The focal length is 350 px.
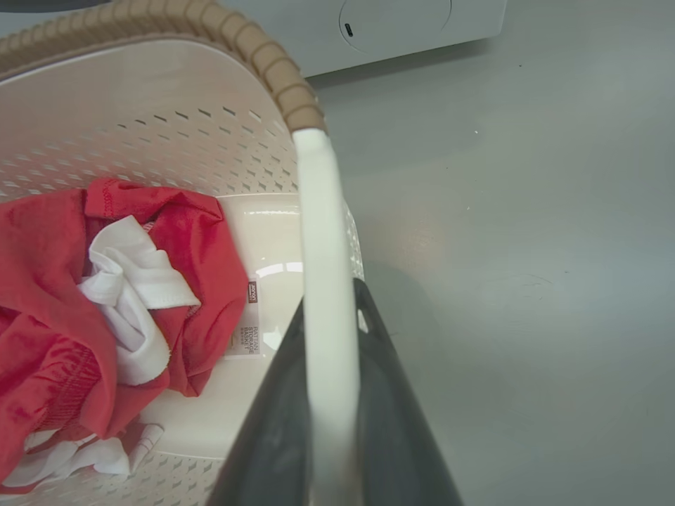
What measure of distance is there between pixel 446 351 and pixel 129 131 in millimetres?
308

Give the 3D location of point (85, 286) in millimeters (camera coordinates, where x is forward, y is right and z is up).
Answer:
(185, -134, -18)

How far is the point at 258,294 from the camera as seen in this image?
0.813 feet

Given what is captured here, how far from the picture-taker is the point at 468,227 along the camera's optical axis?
360 mm

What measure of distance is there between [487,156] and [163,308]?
336 mm

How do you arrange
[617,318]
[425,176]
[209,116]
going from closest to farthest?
1. [209,116]
2. [617,318]
3. [425,176]

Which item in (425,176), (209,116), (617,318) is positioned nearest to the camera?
(209,116)

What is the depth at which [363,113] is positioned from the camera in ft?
1.386

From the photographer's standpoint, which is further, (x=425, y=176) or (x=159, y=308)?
(x=425, y=176)

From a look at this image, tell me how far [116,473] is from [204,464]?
0.054m

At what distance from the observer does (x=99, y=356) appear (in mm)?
169

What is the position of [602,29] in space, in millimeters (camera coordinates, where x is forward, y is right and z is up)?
(347, 270, 229)

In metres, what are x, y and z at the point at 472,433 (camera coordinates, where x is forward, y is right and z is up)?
(0.311, 0.129, -0.172)

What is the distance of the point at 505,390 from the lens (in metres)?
0.311

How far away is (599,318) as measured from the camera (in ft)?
0.991

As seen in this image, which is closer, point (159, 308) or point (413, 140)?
point (159, 308)

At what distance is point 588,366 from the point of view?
0.966ft

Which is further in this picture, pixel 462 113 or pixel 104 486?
pixel 462 113

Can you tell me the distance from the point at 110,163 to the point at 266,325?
0.136 m

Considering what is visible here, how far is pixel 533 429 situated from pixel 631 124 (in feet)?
1.004

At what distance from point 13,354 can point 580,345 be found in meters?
0.408

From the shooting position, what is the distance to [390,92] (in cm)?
42.2

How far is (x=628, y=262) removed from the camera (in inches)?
11.98
